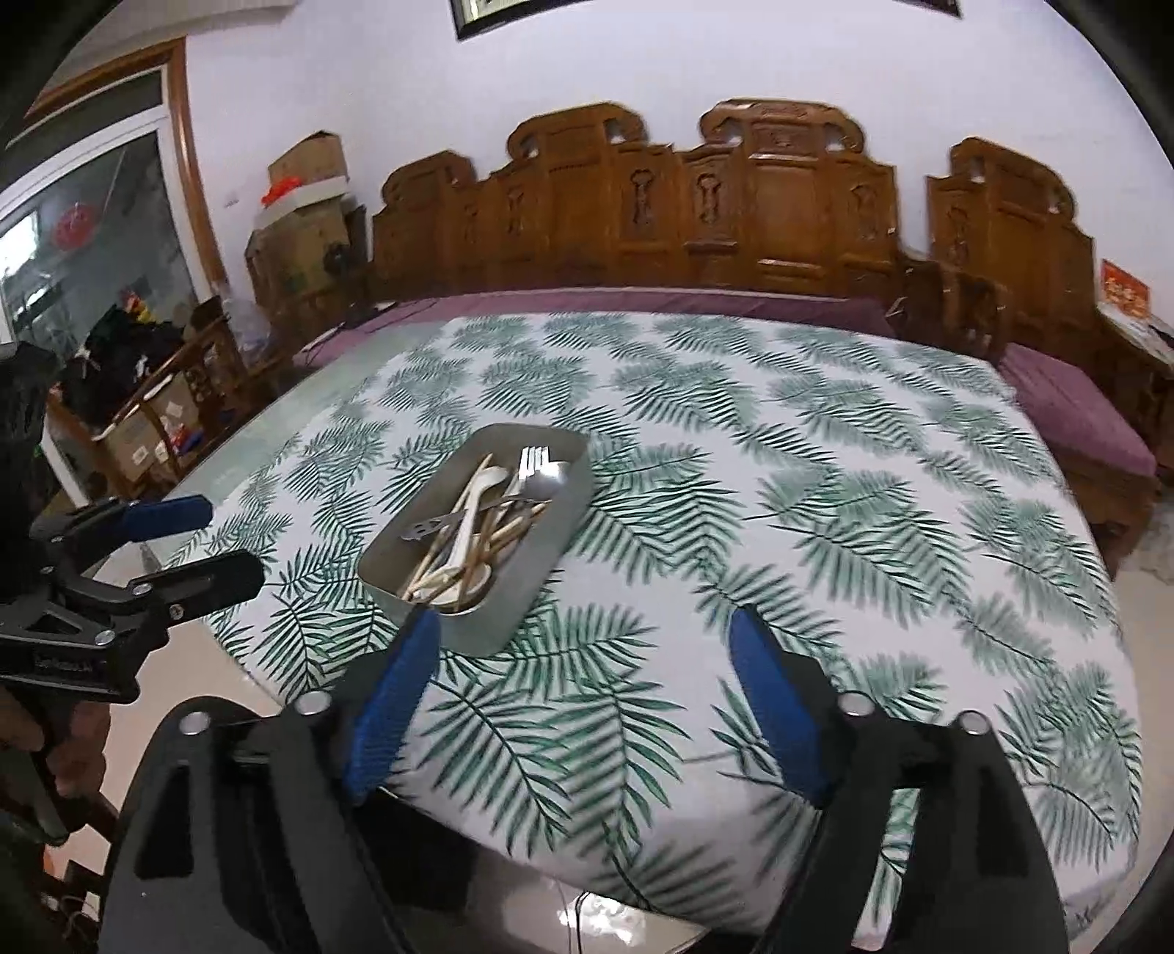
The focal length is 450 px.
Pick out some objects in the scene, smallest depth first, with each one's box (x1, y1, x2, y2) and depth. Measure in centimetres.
1. gray rectangular container: [357, 423, 594, 657]; 27.8 cm
2. white spoon: [416, 467, 509, 589]; 41.2 cm
3. silver metal spoon: [401, 462, 570, 541]; 41.4 cm
4. silver metal fork: [505, 445, 550, 496]; 42.9 cm
5. purple seat cushion: [295, 288, 894, 368]; 99.4 cm
6. wooden chair: [48, 316, 264, 499]; 103.0 cm
7. carved wooden sofa: [373, 100, 957, 328]; 105.1 cm
8. cardboard box: [269, 131, 348, 184]; 142.9 cm
9. cardboard box: [247, 200, 350, 301]; 147.7 cm
10. clear plastic bag: [215, 284, 272, 367]; 148.1 cm

